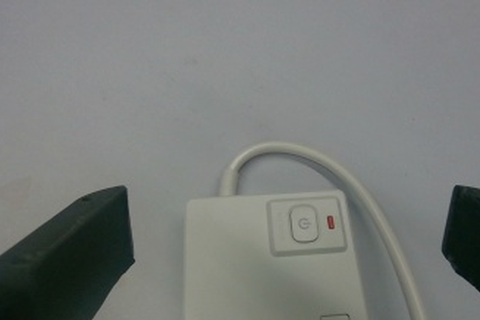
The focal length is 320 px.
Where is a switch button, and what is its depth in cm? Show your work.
Pixel: (303, 225)
Endpoints: (302, 205), (305, 242)
Size in the image = sqrt((305 - 302)^2 + (242 - 205)^2) = 37 px
Physical size ≈ 1.8 cm
Depth = focal length * physical size / size in the image = 320 * 1.8 / 37 = 15.6 cm
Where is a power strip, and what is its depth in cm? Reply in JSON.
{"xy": [269, 292], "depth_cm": 14.9}
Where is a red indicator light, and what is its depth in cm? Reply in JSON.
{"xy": [332, 222], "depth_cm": 16.1}
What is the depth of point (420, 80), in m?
0.232
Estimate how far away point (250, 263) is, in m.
0.154
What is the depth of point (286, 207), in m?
0.163
